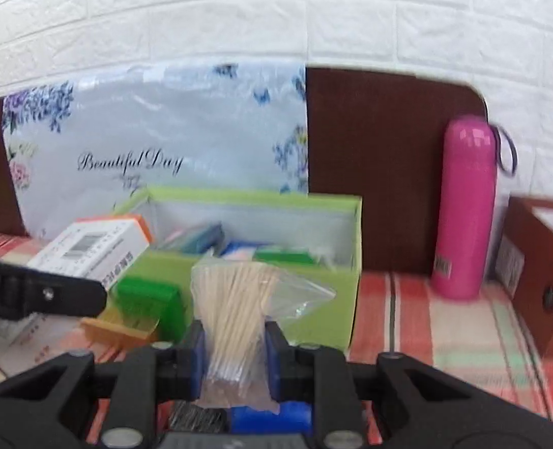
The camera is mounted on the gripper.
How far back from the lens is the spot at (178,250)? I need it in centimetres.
39.0
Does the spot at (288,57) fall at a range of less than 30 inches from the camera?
yes
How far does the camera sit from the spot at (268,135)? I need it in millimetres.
431
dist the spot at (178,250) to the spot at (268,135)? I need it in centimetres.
16.6
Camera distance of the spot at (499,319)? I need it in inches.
13.9
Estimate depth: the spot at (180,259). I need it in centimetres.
32.0
